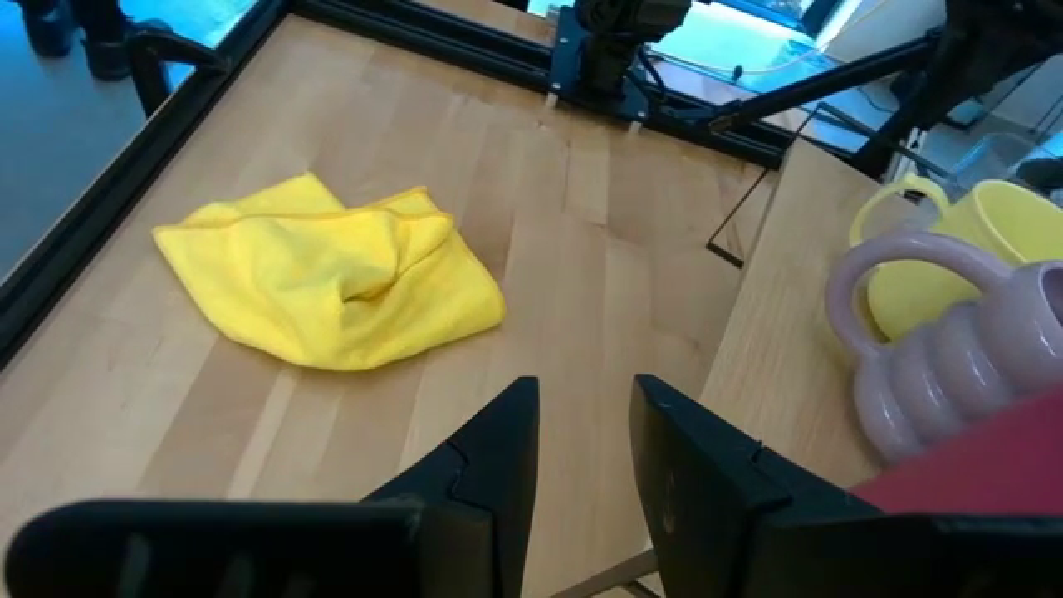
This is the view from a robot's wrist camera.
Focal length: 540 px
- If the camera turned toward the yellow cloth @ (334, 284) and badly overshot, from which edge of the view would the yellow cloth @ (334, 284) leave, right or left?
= right
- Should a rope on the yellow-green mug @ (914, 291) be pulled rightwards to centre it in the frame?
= no
